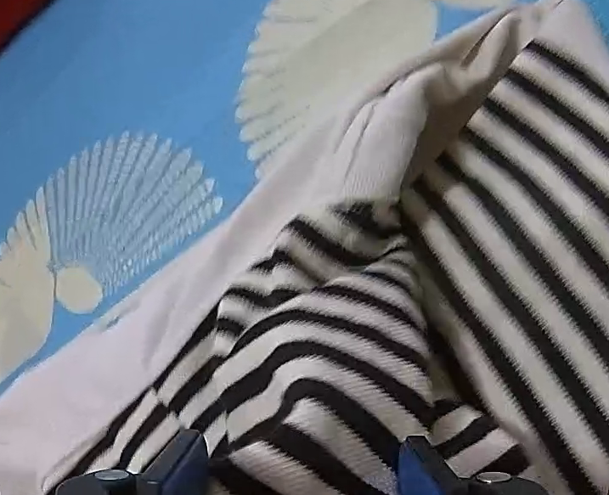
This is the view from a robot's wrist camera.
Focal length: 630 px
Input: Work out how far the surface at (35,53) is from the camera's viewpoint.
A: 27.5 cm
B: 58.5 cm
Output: B: 58.5 cm
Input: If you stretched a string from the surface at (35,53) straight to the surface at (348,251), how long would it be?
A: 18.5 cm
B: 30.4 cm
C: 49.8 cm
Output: C: 49.8 cm
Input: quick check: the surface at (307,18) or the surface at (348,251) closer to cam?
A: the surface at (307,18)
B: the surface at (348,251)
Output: B: the surface at (348,251)
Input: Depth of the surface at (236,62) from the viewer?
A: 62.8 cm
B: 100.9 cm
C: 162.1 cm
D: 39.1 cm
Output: D: 39.1 cm
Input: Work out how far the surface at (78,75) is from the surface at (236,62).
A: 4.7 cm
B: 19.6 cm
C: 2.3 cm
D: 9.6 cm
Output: B: 19.6 cm
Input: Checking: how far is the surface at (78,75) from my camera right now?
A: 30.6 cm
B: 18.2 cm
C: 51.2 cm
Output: C: 51.2 cm
